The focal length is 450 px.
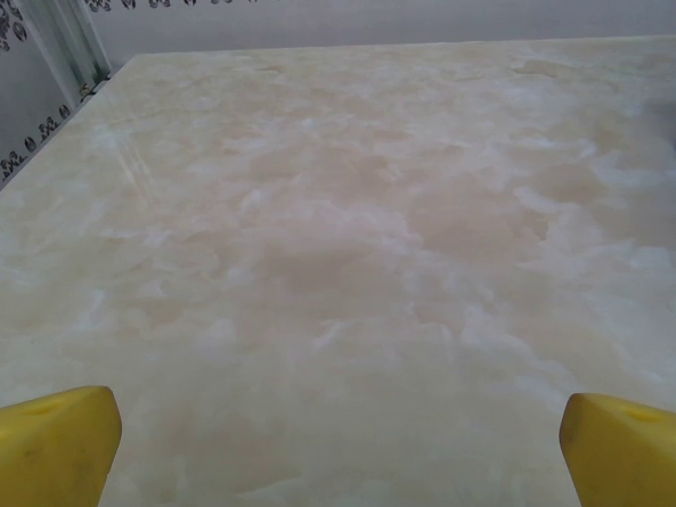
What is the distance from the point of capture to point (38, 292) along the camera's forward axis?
0.736ft

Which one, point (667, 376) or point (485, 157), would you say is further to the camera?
point (485, 157)

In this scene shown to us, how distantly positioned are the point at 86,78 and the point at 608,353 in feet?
1.67

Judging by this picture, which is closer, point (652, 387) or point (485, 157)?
point (652, 387)

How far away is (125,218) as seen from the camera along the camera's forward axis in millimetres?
259

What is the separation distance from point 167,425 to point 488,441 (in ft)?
0.39

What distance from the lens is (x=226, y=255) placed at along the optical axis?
0.23 meters

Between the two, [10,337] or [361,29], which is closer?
[10,337]

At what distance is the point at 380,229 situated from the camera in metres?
0.24

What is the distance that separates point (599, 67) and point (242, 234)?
0.30m

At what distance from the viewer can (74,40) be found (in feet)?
1.42

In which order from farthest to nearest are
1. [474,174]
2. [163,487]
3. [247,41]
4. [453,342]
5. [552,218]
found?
[247,41], [474,174], [552,218], [453,342], [163,487]

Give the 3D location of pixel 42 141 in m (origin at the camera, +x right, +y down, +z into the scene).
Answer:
(-0.283, -0.107, 0.424)

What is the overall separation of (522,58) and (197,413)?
1.160 ft

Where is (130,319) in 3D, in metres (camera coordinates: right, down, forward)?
(-0.096, 0.031, 0.207)

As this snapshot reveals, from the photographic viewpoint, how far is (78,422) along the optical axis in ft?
0.26

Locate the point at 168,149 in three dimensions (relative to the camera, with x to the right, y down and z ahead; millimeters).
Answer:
(-117, -72, 308)

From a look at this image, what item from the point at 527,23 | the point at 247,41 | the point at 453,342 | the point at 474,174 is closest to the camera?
the point at 453,342

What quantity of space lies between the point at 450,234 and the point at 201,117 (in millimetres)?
213

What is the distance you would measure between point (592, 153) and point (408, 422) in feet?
0.67

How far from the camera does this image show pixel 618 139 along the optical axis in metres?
0.27

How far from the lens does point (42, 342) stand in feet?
0.66

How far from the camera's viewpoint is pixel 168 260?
0.23m
